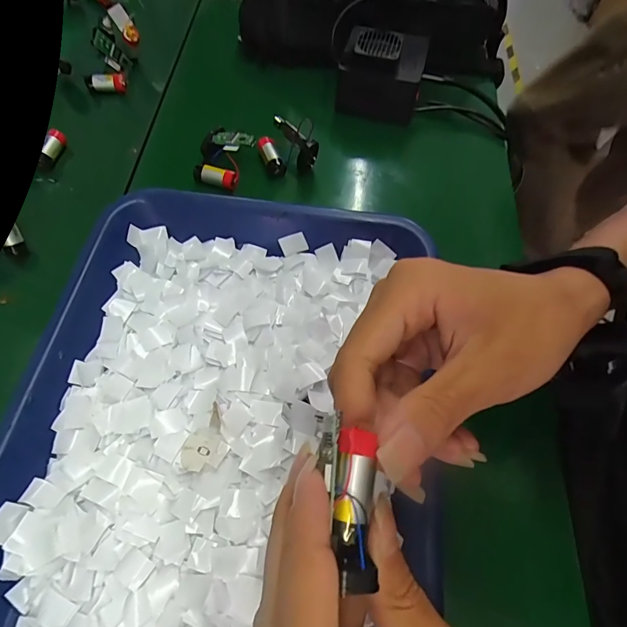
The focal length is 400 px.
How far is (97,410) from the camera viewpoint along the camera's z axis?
25.3 centimetres

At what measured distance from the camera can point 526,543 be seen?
267 millimetres

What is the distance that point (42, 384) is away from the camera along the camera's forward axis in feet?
0.795

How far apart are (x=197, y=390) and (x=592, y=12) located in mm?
2796

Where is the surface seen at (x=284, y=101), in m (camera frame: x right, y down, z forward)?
(-0.035, -0.255, 0.479)

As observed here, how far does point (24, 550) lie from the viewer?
0.215 meters

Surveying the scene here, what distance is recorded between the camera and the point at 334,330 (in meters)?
0.272

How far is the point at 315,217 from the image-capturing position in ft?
0.993

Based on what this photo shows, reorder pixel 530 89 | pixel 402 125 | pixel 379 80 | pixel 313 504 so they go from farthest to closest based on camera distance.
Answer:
pixel 530 89 → pixel 402 125 → pixel 379 80 → pixel 313 504

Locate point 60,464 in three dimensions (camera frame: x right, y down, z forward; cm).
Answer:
(-14.9, 8.9, 23.4)

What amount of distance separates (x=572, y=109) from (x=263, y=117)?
48.2 cm

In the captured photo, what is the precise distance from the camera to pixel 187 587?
0.683ft

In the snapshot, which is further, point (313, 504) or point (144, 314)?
point (144, 314)

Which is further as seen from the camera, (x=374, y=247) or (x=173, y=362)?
(x=374, y=247)

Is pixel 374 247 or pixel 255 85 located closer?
pixel 374 247

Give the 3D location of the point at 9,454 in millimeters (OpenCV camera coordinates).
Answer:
(-171, 79, 224)

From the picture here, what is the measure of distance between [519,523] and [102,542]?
26.3cm

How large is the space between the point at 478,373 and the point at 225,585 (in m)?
0.175

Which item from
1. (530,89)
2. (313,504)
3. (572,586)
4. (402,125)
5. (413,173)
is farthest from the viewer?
(530,89)

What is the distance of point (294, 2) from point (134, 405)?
0.428m

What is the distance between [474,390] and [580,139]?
2.721 ft

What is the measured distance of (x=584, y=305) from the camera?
0.175m

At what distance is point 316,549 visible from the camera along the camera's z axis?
4.35 inches
